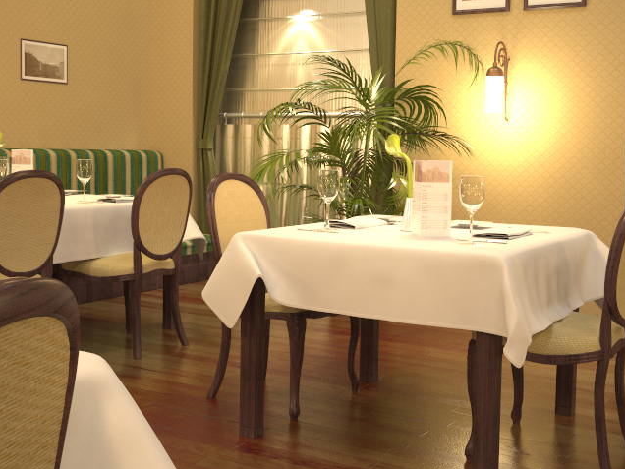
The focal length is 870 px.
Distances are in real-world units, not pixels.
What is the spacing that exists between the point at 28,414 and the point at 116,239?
3.86m

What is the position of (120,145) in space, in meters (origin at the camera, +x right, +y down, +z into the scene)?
(-1.58, -0.74, 7.23)

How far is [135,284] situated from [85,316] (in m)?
1.22

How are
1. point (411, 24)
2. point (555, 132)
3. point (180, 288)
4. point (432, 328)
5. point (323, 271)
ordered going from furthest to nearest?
point (180, 288)
point (411, 24)
point (555, 132)
point (432, 328)
point (323, 271)

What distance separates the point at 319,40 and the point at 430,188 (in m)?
3.94

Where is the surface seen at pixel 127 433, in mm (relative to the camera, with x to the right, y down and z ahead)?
(-247, 265, 1186)

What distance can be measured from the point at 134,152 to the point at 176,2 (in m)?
1.31

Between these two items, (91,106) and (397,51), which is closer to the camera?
(397,51)

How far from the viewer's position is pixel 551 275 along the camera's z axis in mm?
3033

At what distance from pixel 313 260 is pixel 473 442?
0.79m

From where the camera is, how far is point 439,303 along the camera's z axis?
2747mm

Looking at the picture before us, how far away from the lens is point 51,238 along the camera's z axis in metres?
3.94

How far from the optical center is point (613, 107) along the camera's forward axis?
17.9 feet

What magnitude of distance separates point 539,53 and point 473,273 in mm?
3409

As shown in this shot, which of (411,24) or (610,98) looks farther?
(411,24)

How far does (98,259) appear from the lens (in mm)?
4497

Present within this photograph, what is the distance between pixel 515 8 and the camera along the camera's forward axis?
5.73m

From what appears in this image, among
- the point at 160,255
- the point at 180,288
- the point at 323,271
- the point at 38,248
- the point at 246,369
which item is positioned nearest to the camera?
the point at 323,271

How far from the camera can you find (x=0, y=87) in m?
6.20

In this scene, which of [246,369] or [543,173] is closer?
[246,369]

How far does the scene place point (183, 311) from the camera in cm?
569

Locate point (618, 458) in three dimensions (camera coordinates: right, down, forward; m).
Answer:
(1.07, 0.79, 3.05)

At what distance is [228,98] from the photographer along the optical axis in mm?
7323
